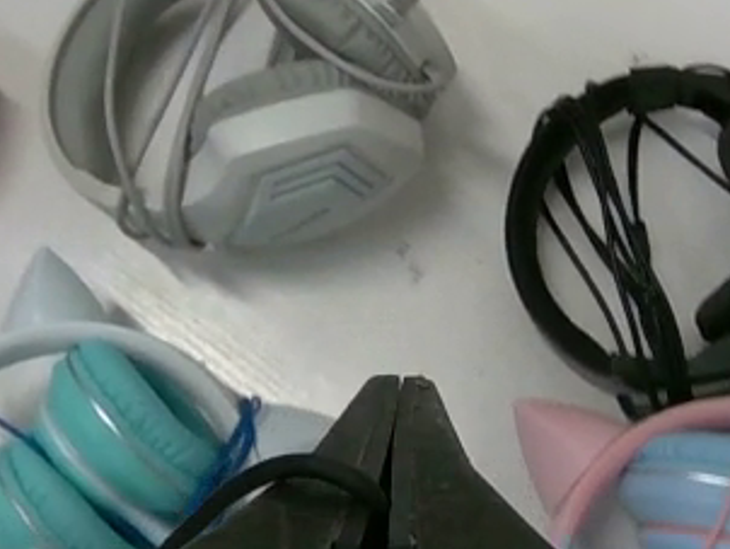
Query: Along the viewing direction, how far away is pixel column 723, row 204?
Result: 473 mm
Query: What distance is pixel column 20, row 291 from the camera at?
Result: 448 mm
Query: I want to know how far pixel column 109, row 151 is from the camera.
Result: 503 mm
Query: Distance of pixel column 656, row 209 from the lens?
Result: 477 mm
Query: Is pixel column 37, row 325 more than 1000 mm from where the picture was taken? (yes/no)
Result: No
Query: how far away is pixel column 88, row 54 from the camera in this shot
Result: 508 mm
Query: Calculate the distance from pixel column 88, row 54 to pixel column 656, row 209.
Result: 306 mm
